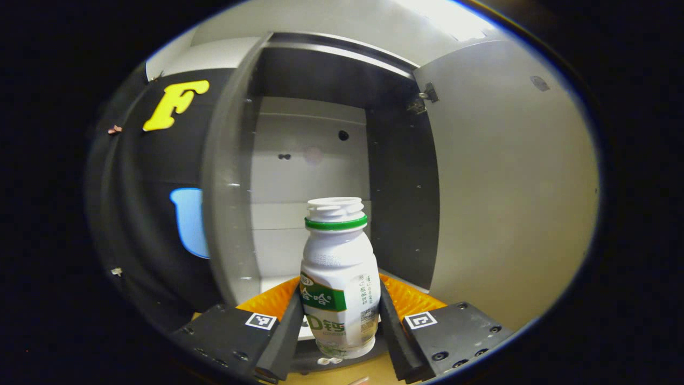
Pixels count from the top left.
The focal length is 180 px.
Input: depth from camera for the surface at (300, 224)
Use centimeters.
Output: about 46.3 cm
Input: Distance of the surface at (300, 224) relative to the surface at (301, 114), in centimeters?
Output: about 37.7 cm
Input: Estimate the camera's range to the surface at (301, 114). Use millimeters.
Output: about 477 mm
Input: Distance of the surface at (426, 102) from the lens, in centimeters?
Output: about 29.8 cm
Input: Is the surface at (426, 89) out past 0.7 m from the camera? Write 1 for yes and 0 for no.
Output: 0
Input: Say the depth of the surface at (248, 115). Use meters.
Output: about 0.270 m
